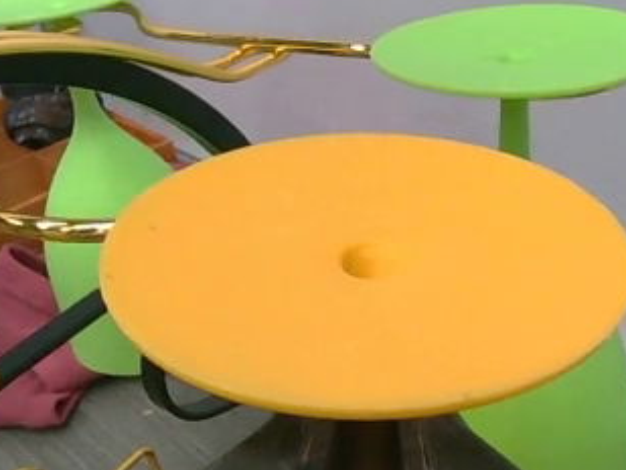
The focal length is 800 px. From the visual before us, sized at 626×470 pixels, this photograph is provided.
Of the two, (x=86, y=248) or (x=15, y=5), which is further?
(x=86, y=248)

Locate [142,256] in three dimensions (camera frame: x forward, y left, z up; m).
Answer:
(0.112, 0.023, -0.003)

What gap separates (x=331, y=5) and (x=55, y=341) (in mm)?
395

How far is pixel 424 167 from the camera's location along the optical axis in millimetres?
136

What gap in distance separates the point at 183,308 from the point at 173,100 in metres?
0.148

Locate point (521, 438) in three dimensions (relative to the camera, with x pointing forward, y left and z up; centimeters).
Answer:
(22.2, -6.0, -5.9)

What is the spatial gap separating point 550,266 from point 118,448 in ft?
1.335

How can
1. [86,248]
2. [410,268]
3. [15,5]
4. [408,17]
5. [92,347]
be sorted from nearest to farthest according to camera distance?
[410,268]
[15,5]
[86,248]
[92,347]
[408,17]

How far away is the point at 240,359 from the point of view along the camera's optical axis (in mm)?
94

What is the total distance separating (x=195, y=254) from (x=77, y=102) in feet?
0.880

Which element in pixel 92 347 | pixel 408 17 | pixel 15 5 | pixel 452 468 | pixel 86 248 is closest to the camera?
pixel 452 468

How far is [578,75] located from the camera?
7.04 inches

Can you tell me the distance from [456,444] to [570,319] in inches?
0.84

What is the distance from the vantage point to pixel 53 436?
0.485 meters

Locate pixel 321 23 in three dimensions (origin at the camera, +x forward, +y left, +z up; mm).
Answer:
(582, -7, 151)

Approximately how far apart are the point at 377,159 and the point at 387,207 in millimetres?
16

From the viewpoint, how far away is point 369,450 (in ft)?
0.370

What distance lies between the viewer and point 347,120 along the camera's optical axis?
608 millimetres

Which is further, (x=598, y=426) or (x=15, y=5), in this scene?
(x=15, y=5)

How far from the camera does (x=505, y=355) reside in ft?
0.305

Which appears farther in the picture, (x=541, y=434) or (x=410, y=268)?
(x=541, y=434)

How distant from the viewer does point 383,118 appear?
0.576 meters

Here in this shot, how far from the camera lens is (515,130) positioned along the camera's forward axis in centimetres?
21.1
